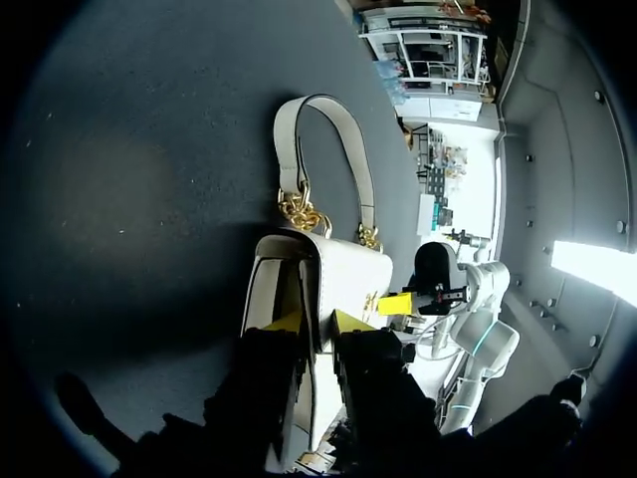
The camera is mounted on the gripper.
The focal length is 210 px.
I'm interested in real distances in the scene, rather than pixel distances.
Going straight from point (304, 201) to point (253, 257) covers 4.5 centimetres.
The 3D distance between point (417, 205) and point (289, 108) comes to 120.7 centimetres.
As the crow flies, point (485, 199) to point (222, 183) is 607.3 centimetres.
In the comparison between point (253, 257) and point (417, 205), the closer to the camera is point (253, 257).
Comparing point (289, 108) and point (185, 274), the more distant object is point (289, 108).
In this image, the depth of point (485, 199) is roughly 417.0 centimetres.
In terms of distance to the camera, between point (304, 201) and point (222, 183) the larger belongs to point (304, 201).
